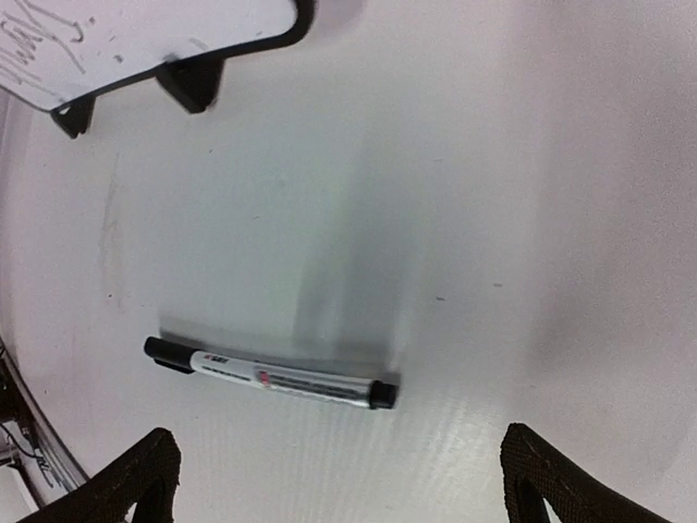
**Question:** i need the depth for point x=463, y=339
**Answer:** 4.5 inches.

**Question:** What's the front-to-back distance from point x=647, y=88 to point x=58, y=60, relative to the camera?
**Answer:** 2.9 inches.

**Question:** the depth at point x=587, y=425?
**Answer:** 3.8 inches.

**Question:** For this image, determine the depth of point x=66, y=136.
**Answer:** 10.4 inches.

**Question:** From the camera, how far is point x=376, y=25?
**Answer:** 4.8 inches.

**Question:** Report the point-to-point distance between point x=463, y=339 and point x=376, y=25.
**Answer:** 4.6 inches.

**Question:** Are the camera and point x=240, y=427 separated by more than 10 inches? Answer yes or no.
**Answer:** No.

